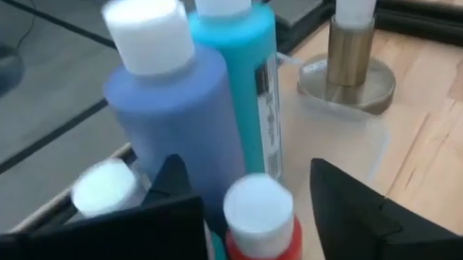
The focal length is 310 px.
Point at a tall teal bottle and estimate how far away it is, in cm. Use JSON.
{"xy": [232, 23], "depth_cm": 14.2}
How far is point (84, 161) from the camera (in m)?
1.422
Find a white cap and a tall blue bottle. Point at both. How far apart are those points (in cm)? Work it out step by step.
White cap: pixel (143, 13), depth ≈ 9.8 cm
Tall blue bottle: pixel (167, 91), depth ≈ 10.8 cm
Difference across the image ≈ 2.5 cm
Depth difference = 10.8 - 9.8 = 1.0 cm
Total distance = √(difference across the image² + depth difference²) = √(2.5² + 1.0²) = 2.7 cm
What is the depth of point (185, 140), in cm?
11.6
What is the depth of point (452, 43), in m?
0.367
